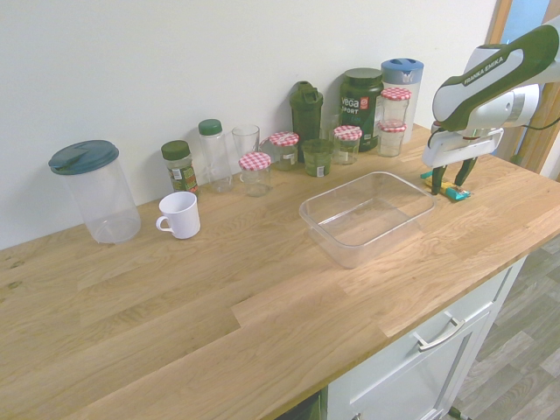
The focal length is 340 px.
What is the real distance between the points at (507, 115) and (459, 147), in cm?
17.1
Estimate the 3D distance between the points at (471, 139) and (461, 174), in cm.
13.6
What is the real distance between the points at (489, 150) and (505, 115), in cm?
23.5
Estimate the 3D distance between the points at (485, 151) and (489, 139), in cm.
3.1
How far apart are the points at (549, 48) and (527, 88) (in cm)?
18.1
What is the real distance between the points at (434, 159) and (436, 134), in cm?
5.8
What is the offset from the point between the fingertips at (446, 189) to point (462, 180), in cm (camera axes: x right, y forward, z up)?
3.4, -1.2, 2.2
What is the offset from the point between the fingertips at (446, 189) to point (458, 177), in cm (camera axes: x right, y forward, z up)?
3.0, -0.4, 3.1
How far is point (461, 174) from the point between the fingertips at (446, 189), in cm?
5.0
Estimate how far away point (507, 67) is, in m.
0.493
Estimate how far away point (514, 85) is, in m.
0.496
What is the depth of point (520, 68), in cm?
47.3
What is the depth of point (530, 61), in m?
0.457
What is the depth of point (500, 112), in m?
0.605
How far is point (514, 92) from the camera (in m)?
0.597
